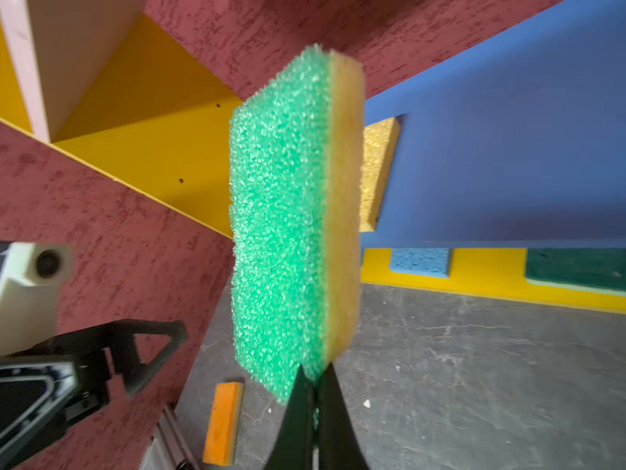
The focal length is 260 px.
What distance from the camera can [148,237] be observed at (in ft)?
2.201

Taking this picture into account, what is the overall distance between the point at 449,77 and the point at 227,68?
1.730 ft

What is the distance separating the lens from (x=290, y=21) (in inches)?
18.01

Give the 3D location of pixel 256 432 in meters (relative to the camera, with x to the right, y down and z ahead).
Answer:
(-0.095, 0.309, 0.450)

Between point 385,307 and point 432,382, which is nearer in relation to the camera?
point 432,382

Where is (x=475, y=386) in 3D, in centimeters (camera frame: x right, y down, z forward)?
(16.6, 14.4, 27.4)

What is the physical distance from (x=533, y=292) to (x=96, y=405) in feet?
1.371

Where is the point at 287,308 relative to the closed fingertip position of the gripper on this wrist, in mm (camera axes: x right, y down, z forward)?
(-7, -23, 1)

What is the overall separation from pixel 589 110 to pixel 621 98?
1.3 cm

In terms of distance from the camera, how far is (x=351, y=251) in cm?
9.1

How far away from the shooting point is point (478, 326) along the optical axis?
292 millimetres

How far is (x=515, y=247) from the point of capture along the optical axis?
0.572ft

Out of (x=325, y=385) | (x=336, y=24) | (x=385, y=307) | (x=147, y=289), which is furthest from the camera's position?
(x=147, y=289)

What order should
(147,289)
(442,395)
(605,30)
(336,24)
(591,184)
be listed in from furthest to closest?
1. (147,289)
2. (336,24)
3. (442,395)
4. (605,30)
5. (591,184)

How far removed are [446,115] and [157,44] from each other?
376mm

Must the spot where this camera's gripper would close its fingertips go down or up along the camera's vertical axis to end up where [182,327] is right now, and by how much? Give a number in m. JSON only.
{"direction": "down", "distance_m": 0.031}

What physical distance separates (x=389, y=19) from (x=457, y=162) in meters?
0.314

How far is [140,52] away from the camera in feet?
1.097

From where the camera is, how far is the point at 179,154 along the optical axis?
0.361 metres

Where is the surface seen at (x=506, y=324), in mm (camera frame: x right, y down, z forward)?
(200, 86, 276)

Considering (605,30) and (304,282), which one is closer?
(304,282)

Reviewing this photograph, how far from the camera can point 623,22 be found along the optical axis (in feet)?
0.567

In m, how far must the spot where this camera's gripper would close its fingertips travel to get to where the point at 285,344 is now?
0.014

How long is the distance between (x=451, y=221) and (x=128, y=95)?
39.0 centimetres

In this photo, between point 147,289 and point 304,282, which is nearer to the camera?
point 304,282

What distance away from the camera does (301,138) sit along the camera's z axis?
0.089 meters

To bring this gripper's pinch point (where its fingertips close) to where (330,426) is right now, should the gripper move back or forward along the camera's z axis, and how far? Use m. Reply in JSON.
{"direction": "back", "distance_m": 0.029}
